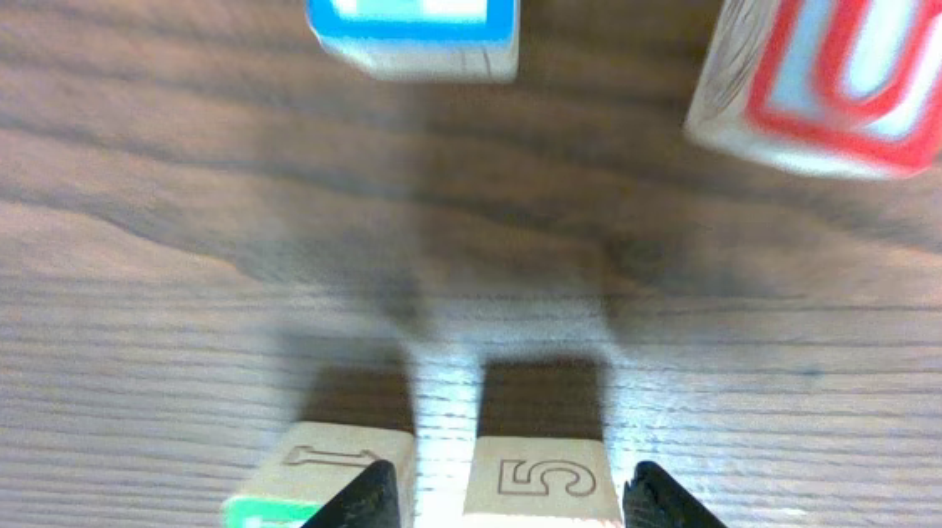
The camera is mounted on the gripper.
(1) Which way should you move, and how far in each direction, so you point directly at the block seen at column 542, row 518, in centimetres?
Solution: right: 0.7cm / down: 0.4cm
